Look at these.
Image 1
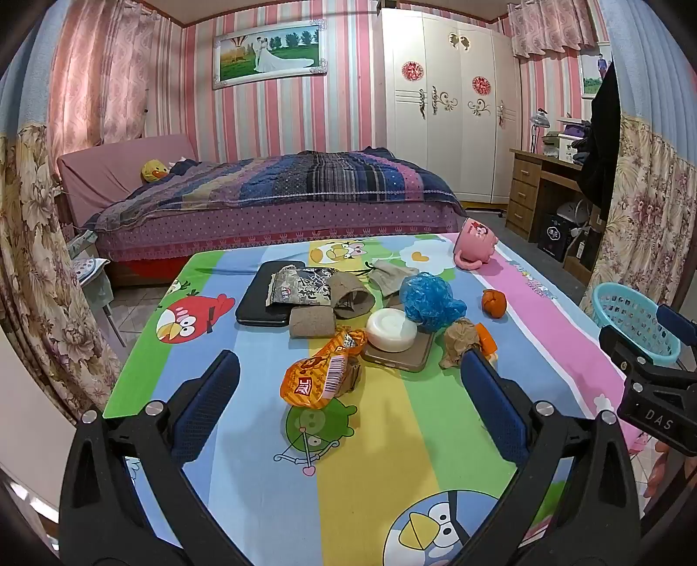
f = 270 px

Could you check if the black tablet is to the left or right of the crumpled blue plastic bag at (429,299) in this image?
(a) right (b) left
b
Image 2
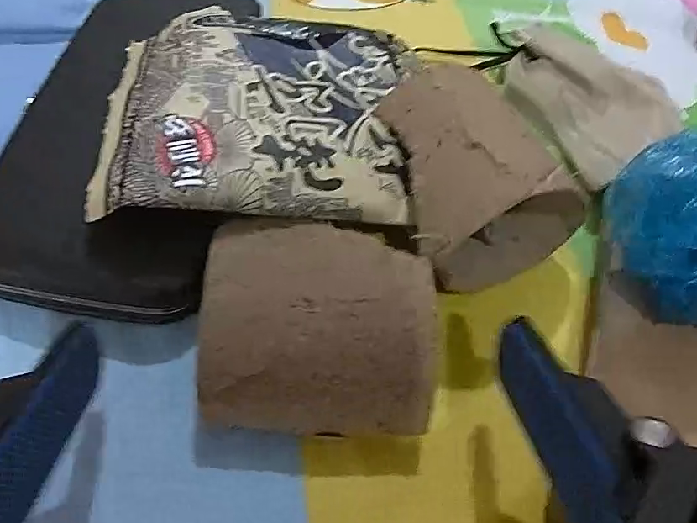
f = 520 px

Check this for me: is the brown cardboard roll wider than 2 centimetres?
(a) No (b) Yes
b
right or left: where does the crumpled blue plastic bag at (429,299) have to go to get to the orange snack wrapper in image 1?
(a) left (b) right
a
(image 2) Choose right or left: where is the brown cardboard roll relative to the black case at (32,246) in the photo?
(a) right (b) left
a
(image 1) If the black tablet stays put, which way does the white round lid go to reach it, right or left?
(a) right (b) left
b
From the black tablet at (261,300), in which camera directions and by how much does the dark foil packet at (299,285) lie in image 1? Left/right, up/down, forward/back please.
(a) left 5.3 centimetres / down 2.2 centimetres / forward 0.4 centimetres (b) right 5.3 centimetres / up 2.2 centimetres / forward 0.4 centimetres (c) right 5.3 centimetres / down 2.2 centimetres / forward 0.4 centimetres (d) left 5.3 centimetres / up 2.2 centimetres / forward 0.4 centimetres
b
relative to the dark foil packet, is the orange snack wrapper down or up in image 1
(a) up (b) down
b
